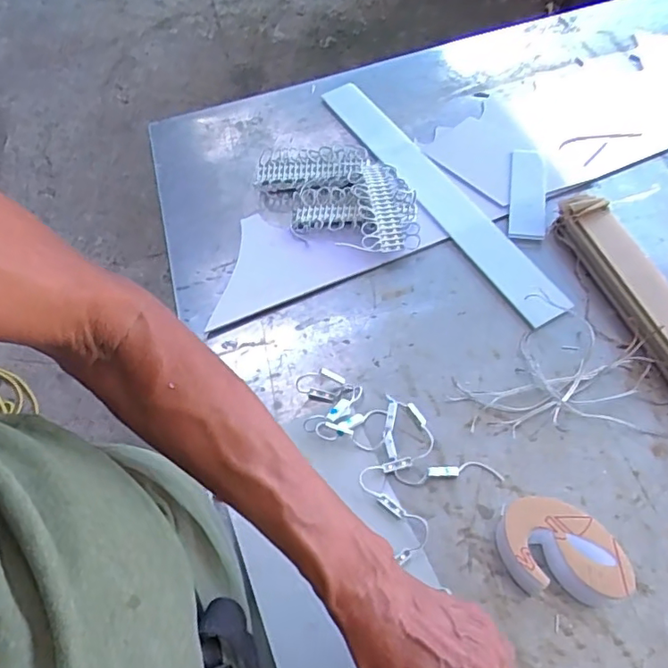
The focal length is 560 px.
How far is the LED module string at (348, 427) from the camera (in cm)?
50.2
